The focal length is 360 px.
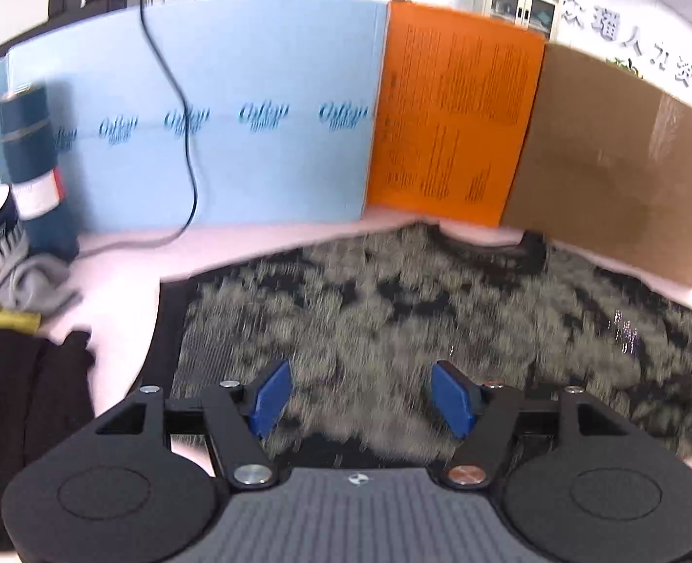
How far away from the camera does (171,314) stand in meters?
0.30

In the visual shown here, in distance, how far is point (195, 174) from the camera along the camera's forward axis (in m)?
0.38

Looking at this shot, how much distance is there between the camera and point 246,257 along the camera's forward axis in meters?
0.38

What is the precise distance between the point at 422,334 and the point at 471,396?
209 mm

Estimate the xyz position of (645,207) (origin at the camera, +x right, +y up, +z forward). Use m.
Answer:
(0.432, 0.109, 0.397)

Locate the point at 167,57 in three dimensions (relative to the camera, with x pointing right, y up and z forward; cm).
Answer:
(-18.3, 22.6, 29.2)

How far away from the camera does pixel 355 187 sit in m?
0.43

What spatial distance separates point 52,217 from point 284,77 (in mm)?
293

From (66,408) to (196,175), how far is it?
278 mm

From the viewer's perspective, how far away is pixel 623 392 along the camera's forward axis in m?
0.26

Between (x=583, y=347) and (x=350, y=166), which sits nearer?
(x=583, y=347)

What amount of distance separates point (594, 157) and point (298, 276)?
1.335 feet

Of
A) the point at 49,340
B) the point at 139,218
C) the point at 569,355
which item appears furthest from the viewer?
the point at 139,218

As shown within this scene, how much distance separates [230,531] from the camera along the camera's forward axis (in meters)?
0.05

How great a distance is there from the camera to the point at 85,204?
368 mm

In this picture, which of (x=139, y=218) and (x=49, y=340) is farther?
(x=139, y=218)

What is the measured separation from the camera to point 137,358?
262 mm

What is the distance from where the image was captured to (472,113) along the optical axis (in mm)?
400

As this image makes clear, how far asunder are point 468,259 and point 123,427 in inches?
15.36

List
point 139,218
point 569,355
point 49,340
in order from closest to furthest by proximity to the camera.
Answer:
point 49,340 < point 569,355 < point 139,218

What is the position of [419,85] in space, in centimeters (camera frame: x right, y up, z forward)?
(8.6, 23.5, 39.4)

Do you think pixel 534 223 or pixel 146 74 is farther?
pixel 534 223

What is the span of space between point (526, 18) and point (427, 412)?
4.25 m
